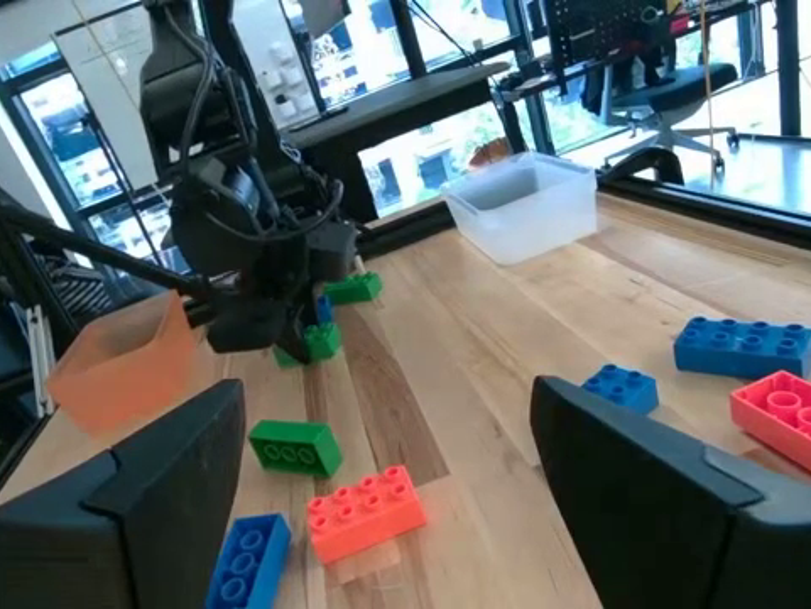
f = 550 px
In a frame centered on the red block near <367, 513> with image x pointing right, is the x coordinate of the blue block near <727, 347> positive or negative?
Positive.

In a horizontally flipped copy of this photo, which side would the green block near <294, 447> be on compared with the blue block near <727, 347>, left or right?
Right.

